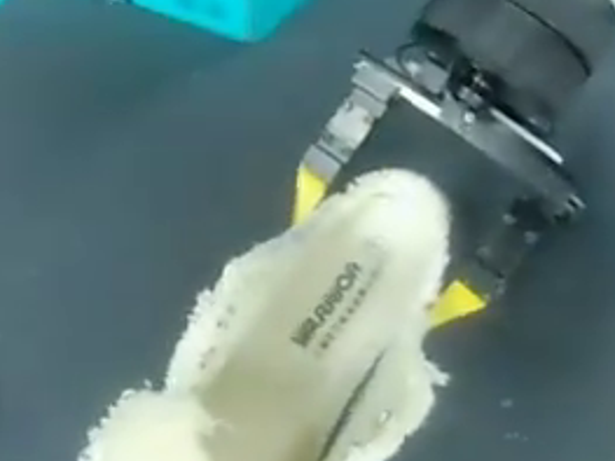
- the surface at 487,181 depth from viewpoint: 226 millimetres
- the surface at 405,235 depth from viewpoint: 240 millimetres
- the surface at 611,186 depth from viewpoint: 319 millimetres
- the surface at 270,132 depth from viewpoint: 319 millimetres
